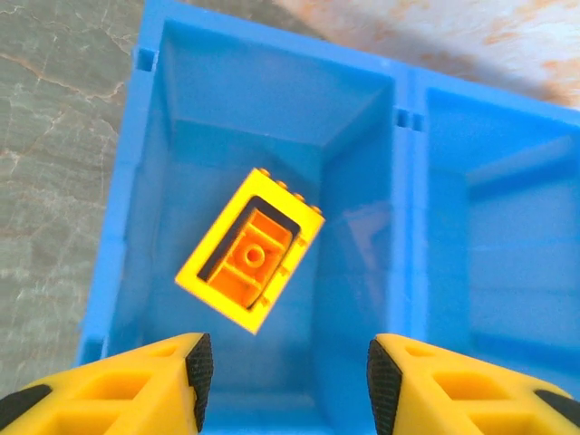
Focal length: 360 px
range the surface at (229, 375) to the surface at (384, 112): 21.1cm
the surface at (356, 154) vs the surface at (377, 69) farther: The surface at (356, 154)
closer to camera (the surface at (229, 375) vs the surface at (384, 112)): The surface at (384, 112)
the small orange brick located at (252, 258) depth value: 24.4cm
the small orange brick located at (252, 258)–the surface at (356, 154) distance: 10.1cm
